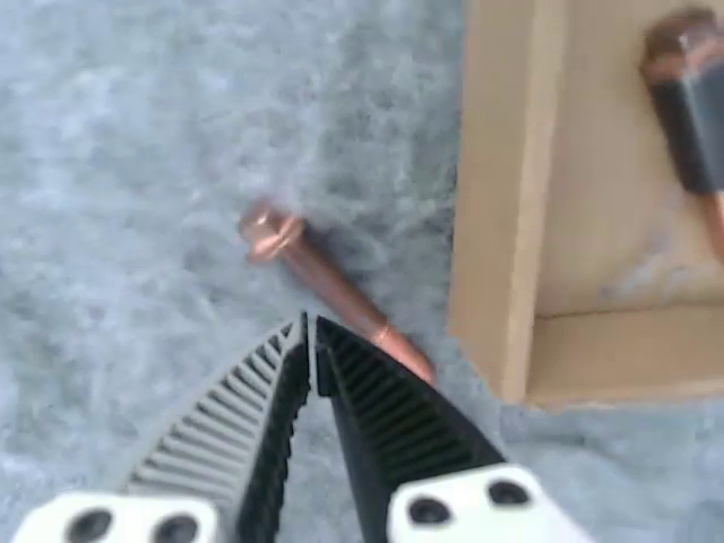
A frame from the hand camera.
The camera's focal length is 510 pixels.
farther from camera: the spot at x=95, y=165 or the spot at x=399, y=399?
spot at x=95, y=165
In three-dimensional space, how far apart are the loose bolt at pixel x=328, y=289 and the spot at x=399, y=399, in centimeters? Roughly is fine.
5
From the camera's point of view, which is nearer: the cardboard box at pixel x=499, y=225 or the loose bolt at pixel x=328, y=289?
cardboard box
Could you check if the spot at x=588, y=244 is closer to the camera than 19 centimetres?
yes
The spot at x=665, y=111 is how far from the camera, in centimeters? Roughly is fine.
13
